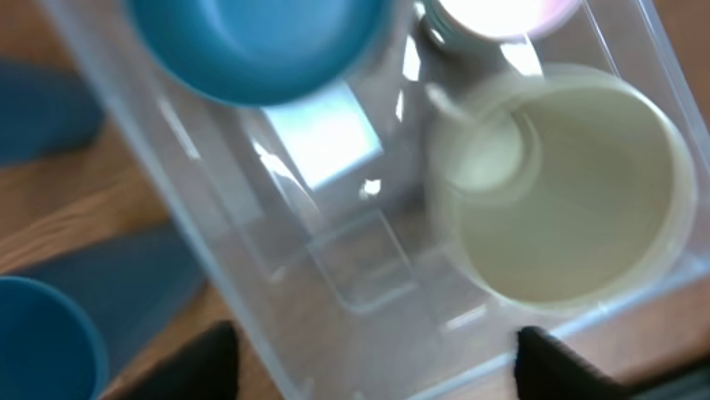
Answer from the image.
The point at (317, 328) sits 15.9 in from the camera.
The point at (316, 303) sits 15.7 in from the camera.
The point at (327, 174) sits 14.7 in from the camera.
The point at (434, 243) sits 14.8 in from the camera.
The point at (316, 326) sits 15.9 in from the camera.
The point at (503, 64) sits 13.4 in from the camera.
